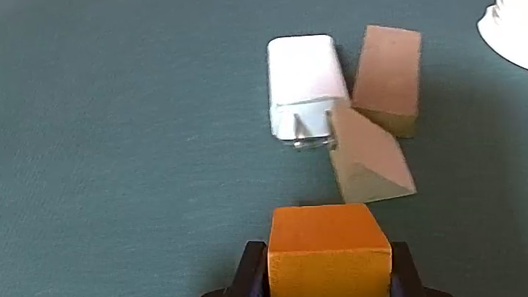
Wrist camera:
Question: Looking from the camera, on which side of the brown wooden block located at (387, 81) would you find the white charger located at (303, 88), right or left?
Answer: Left.

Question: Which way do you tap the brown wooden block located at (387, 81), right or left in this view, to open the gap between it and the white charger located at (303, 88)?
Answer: Right.

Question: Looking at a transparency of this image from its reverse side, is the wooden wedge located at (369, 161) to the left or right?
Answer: Left.

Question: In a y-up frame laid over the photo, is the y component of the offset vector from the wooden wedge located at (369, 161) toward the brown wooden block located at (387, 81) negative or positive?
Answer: Positive.

